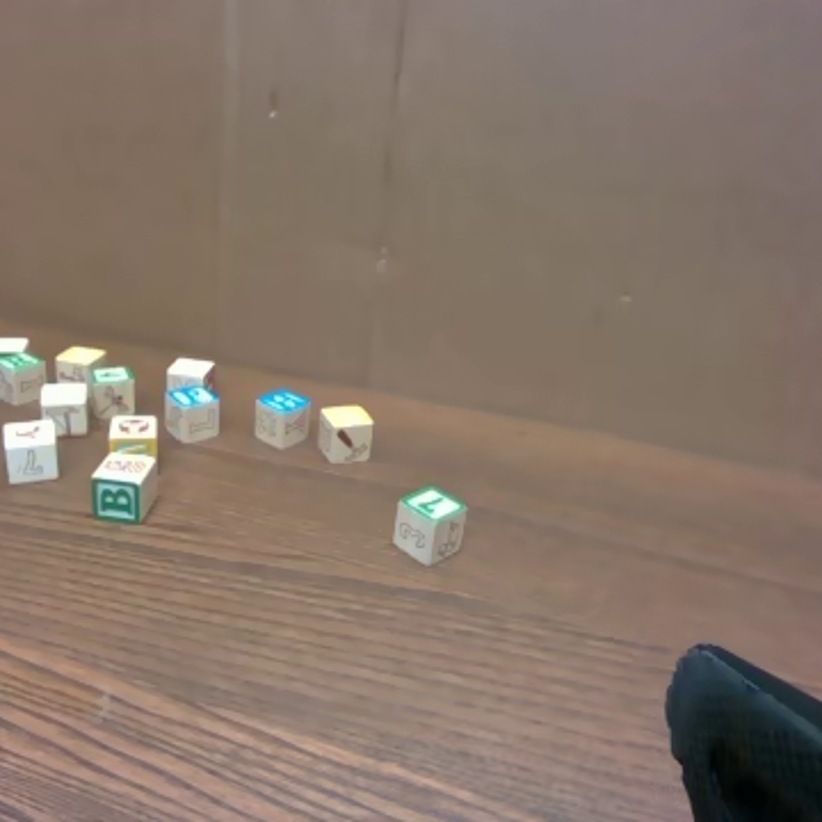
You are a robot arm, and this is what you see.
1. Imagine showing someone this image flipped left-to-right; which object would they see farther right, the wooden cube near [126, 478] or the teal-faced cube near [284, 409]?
The wooden cube.
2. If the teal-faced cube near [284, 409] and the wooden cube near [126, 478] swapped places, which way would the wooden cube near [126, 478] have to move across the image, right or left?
Right.
